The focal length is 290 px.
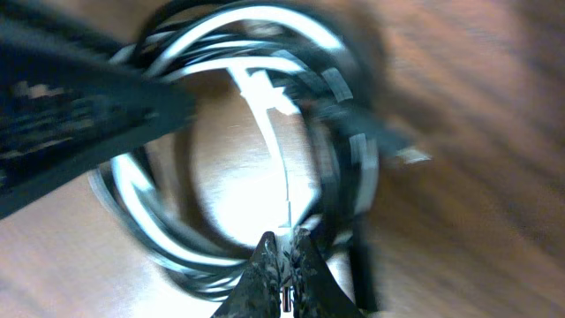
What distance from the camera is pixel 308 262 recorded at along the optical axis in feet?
0.24

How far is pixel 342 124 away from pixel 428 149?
34 mm

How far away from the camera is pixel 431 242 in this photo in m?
0.11

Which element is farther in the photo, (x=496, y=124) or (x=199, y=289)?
(x=199, y=289)

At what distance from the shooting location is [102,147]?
0.10 metres

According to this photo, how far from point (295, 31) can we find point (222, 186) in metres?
0.08

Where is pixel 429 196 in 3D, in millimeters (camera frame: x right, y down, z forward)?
(56, 15, 108)

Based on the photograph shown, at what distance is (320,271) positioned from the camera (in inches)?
2.68

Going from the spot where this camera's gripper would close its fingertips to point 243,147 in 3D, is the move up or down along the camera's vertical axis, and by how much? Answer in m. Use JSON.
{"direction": "up", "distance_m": 0.040}

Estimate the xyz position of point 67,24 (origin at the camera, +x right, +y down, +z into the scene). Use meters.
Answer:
(-0.072, -0.045, 0.097)

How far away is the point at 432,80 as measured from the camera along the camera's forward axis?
0.350 feet

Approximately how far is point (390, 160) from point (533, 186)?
47 millimetres

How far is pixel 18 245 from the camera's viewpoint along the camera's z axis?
0.18 m

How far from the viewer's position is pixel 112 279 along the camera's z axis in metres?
0.16

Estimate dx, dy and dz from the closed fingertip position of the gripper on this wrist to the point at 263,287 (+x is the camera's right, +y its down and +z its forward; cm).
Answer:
(-0.4, -0.5, -3.0)

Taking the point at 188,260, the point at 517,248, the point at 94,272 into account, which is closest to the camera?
the point at 517,248

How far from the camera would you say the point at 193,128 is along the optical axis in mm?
140

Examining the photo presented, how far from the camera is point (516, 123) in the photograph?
9.8 cm

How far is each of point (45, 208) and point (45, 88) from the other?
132mm

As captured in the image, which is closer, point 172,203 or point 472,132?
point 472,132

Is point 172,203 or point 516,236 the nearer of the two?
point 516,236

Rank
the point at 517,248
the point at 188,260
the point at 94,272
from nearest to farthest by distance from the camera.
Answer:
the point at 517,248 → the point at 188,260 → the point at 94,272

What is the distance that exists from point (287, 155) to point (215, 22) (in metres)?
0.06

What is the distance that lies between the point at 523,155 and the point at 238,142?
109 mm

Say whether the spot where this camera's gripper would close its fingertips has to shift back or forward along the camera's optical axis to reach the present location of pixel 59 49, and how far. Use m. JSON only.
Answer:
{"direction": "back", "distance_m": 0.017}

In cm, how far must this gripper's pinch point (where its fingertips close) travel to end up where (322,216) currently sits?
3.3

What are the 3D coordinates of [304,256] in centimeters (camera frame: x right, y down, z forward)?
(0.7, 2.7, 7.7)
